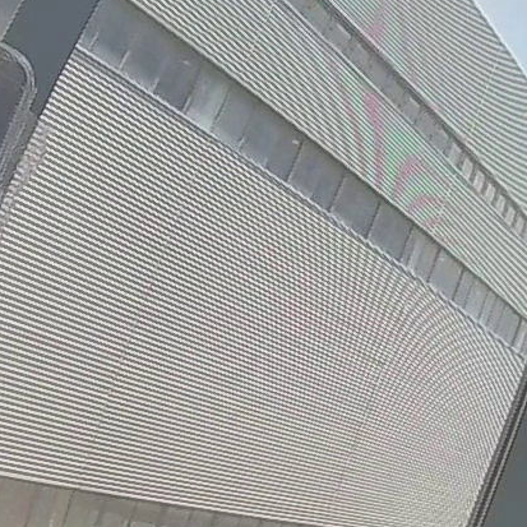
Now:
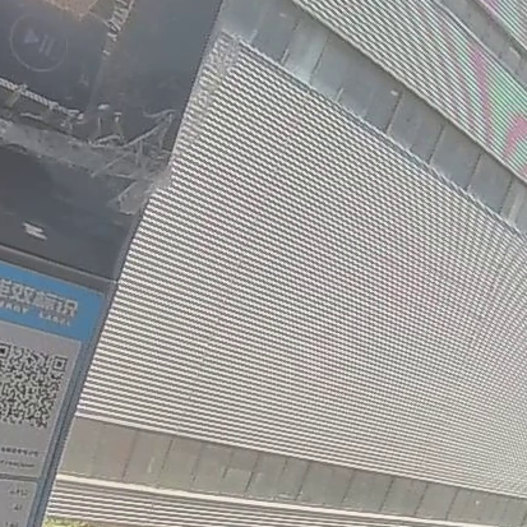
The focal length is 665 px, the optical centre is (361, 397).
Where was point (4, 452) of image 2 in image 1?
out of view
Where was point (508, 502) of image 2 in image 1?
out of view
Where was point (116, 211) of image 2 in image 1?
out of view
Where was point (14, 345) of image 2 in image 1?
out of view
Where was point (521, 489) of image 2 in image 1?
out of view
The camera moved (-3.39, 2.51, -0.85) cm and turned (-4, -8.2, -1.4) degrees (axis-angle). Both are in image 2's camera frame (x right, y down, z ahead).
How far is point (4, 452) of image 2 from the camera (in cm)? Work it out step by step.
In image 1: out of view, so can't triangulate
Depth ≈ 21.4 cm
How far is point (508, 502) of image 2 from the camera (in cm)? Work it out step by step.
In image 1: out of view, so can't triangulate
Depth ≈ 139.0 cm
